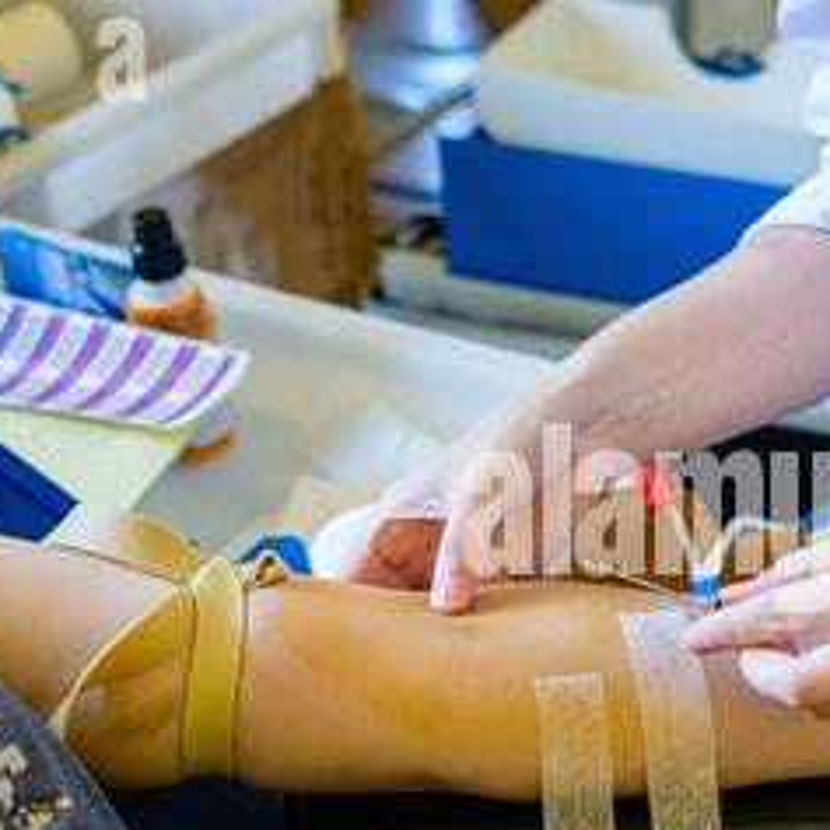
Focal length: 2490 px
Prompt: farther from camera: the adhesive tape on arm at pixel x=576, y=800 or the spray bottle at pixel x=176, y=313?
[A] the adhesive tape on arm
[B] the spray bottle
Response: B

Prompt: Identify the one closer to the camera: the surface at x=313, y=5 or the surface at x=173, y=614.
[A] the surface at x=173, y=614
[B] the surface at x=313, y=5
Response: A

Prompt: Find the distance between the surface at x=8, y=379 and the camera.
[A] 124 cm
[B] 771 cm
[C] 419 cm
[D] 228 cm
Response: A

Prompt: How far off is the surface at x=471, y=464 from whoever took this picture?
[A] 356 cm
[B] 105 cm
[C] 193 cm
[D] 655 cm
Response: B

